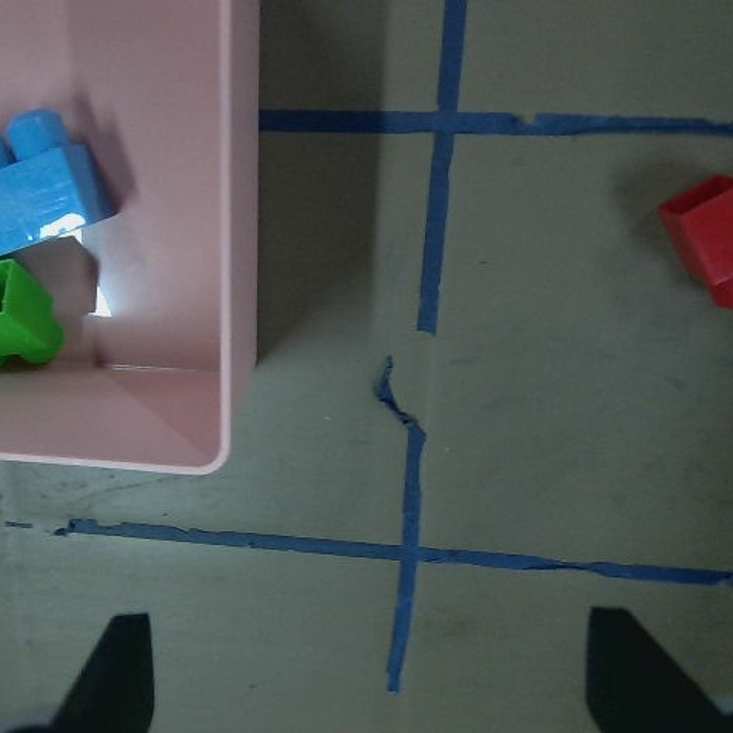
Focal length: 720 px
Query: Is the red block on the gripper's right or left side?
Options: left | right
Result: right
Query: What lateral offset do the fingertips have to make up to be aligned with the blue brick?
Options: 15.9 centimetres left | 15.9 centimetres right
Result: 15.9 centimetres left
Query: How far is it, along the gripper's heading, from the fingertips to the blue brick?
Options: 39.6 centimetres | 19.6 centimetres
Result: 19.6 centimetres
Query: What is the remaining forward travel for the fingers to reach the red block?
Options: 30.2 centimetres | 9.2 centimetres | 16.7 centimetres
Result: 16.7 centimetres
